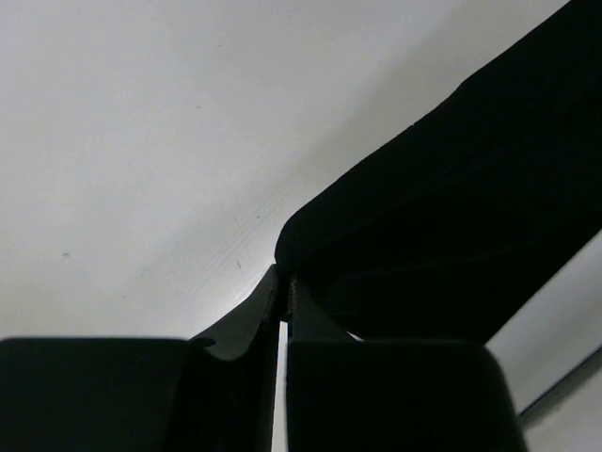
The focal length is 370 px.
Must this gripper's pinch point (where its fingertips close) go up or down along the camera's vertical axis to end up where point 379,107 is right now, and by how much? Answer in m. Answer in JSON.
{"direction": "up", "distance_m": 0.129}

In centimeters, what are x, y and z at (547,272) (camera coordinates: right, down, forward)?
(21.1, 3.7, 31.3)

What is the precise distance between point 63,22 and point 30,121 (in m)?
0.113

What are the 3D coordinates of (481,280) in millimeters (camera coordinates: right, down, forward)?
(148, 42, 302)

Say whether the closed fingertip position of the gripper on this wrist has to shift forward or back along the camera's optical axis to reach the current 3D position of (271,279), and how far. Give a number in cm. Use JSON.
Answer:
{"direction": "back", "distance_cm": 2.4}

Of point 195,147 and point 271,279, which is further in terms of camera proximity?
point 195,147

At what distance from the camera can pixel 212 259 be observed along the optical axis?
36.7cm

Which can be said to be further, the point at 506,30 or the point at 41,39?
the point at 41,39

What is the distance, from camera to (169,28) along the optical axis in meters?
0.376

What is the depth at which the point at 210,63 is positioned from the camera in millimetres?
368

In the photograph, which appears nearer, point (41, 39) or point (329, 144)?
point (329, 144)

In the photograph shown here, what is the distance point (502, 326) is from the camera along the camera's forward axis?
32.2cm

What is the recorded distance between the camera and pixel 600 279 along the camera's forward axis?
0.309 metres

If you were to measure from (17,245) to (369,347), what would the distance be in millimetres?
490

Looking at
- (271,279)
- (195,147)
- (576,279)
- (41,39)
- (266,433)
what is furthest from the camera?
(41,39)

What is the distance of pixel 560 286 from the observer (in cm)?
31.5

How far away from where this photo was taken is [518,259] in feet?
0.989

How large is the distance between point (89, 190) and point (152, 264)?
0.107 meters

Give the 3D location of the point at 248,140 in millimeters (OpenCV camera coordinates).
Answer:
(-51, -87, 361)

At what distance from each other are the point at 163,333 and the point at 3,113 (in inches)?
12.04

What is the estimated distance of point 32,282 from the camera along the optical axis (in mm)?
401

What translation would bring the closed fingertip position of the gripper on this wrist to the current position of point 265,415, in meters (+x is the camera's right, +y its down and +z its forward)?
(0.000, 0.015, -0.087)

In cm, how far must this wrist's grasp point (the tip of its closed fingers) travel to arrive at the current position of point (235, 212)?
22.4

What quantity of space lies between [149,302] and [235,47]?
10.68 inches

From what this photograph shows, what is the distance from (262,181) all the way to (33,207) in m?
0.262

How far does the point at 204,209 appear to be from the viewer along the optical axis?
368 mm

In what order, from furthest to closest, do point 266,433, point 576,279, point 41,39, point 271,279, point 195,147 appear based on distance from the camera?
point 41,39
point 195,147
point 576,279
point 271,279
point 266,433
